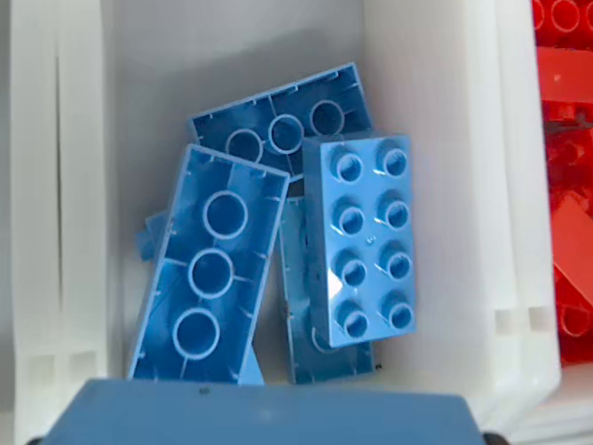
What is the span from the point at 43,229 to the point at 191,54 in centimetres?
10.3

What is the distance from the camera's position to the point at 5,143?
8.18 inches

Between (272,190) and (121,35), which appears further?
(121,35)

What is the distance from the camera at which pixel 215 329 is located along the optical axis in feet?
0.576

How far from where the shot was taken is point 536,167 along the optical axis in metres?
0.173

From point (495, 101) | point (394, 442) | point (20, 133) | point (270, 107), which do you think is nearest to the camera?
point (394, 442)

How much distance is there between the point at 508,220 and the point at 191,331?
94mm

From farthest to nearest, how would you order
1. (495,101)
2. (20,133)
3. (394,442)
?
(495,101), (20,133), (394,442)

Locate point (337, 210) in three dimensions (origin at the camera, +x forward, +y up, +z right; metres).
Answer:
(0.195, 0.005, 0.013)

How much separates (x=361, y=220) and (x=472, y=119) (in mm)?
47

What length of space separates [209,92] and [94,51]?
8.5cm

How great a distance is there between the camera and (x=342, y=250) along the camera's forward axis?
200mm

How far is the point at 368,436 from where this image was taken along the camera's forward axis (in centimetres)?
8.7

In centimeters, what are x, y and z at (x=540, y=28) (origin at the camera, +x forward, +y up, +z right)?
(23.9, 7.4, 9.8)

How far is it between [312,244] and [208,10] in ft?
0.303

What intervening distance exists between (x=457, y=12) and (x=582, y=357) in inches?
5.61

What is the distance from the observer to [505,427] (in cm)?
19.4

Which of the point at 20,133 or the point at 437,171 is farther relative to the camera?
the point at 437,171

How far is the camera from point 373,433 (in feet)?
0.286

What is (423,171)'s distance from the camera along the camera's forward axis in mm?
200

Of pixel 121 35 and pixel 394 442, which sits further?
pixel 121 35

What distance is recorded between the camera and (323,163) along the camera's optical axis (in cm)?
19.2

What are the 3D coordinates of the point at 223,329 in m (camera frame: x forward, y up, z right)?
(0.178, -0.028, -0.022)
